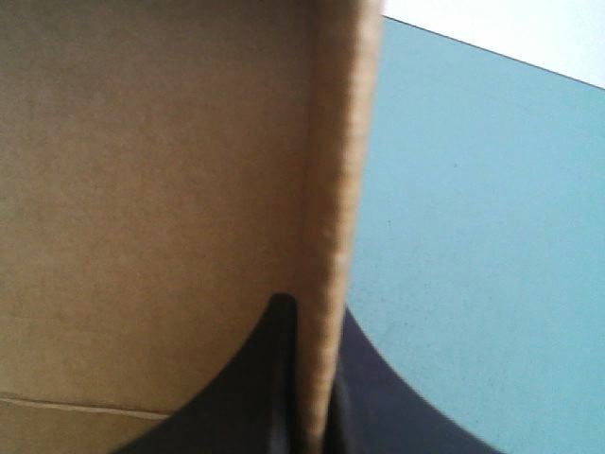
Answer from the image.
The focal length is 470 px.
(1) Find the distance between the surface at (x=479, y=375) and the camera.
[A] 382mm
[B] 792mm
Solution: A
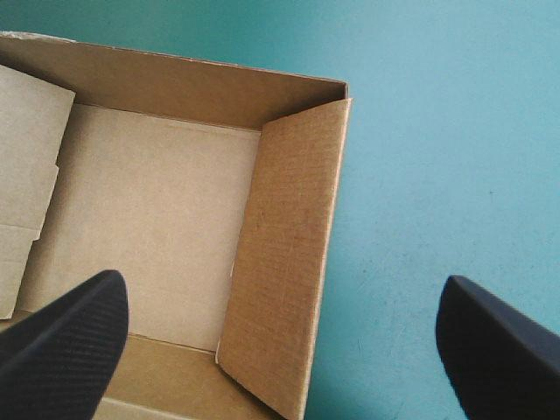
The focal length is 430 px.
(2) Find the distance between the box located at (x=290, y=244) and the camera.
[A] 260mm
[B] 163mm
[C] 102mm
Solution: A
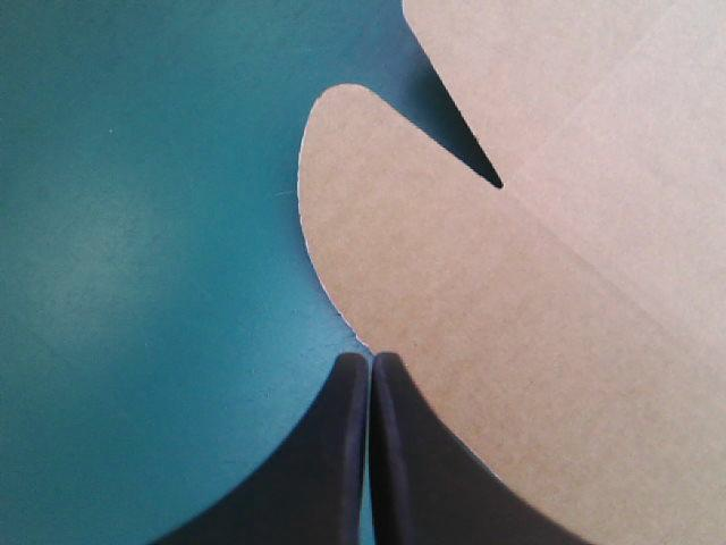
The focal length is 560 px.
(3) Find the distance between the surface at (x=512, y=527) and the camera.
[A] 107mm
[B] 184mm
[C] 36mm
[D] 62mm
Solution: D
